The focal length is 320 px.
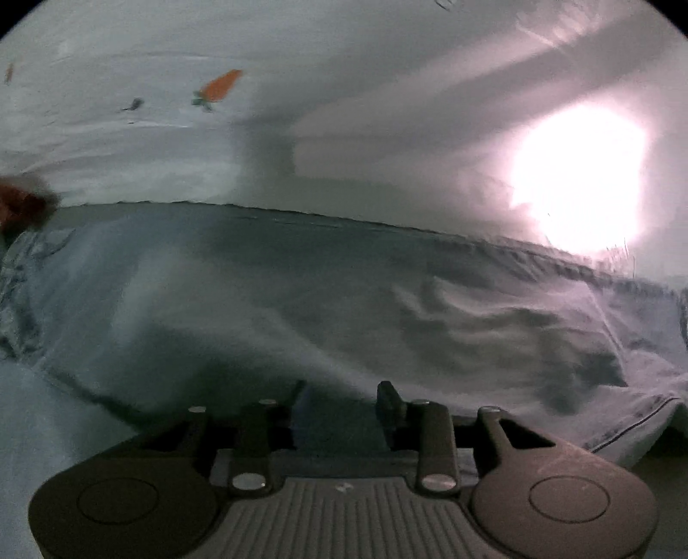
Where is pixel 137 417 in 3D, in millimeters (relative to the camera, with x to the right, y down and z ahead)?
(-150, 75, 187)

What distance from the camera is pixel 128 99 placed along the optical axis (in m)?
0.27

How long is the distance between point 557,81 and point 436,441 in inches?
14.14

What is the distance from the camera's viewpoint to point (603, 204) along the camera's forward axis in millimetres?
292

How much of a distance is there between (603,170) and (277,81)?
0.38m

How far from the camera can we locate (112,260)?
0.28 metres

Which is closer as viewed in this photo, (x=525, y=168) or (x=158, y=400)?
(x=158, y=400)

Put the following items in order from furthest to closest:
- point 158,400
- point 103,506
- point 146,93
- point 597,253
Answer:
1. point 597,253
2. point 146,93
3. point 158,400
4. point 103,506

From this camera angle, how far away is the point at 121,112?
27.8 centimetres

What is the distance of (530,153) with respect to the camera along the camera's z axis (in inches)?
11.27

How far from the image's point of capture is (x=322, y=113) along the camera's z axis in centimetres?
29.6

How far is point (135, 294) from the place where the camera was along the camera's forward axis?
0.26 meters

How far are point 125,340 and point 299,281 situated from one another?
170 mm

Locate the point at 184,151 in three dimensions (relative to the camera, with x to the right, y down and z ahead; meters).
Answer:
(-0.207, -0.205, 0.336)

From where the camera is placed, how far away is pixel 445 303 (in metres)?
0.28

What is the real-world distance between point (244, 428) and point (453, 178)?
0.35 metres

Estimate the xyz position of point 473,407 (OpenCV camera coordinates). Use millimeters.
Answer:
(87, 66, 205)

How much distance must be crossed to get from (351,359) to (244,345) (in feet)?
0.28

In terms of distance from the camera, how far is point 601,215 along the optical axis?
303 millimetres

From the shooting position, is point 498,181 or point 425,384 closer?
point 425,384

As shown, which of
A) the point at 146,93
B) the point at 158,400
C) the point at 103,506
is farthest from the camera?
the point at 146,93

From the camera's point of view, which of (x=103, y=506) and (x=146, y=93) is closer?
(x=103, y=506)

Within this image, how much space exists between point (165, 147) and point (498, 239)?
1.434 feet
